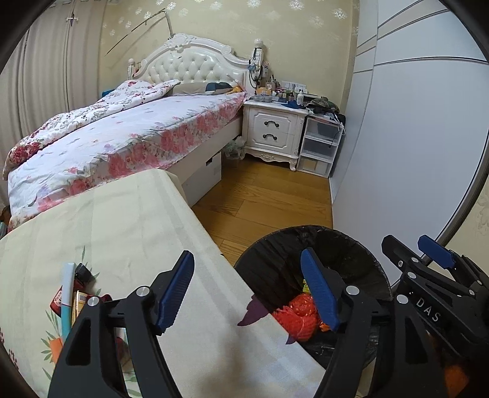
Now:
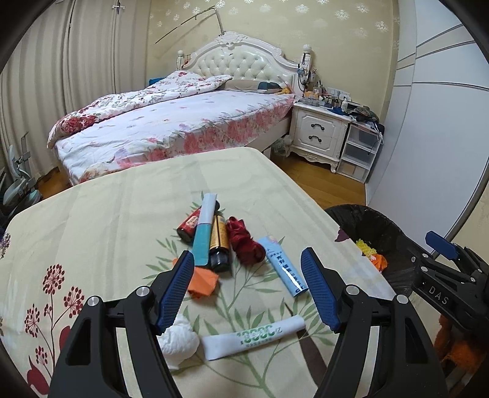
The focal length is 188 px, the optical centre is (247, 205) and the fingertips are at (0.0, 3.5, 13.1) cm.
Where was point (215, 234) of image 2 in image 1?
[73, 319]
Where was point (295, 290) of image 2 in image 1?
out of view
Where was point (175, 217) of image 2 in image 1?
[56, 284]
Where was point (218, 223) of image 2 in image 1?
[76, 304]
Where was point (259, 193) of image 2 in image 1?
[140, 245]
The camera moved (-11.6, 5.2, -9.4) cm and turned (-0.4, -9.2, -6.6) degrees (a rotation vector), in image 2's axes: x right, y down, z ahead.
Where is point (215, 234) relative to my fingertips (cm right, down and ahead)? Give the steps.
Same point in image 1: (73, 319)
Lens distortion: too large to triangulate
Depth ≈ 20.8 cm
Right of the camera = (x - centre x) * depth / focal length = (215 - 247) * 20.8 / 188 = -3.5 cm
Down from the camera = (y - centre y) * depth / focal length = (234 - 205) * 20.8 / 188 = 3.2 cm
Offset = (right, down, depth) - fingertips = (-3.5, 3.2, 20.8) - (0.0, 3.5, 13.1) = (-3.5, -0.3, 7.7) cm
If I closed now, would that point be between the fingertips? no
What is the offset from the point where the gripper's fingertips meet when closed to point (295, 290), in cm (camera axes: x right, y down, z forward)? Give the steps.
Same point in image 1: out of view, so can't triangulate
Depth ≈ 16.9 cm
Right of the camera ≈ 4.8 cm
Down from the camera ≈ 8.4 cm
Offset = (right, down, depth) - fingertips = (4.8, 8.4, 16.9) - (0.0, 3.5, 13.1) = (4.8, 4.9, 3.8) cm
If I closed now, would that point be between the fingertips? no
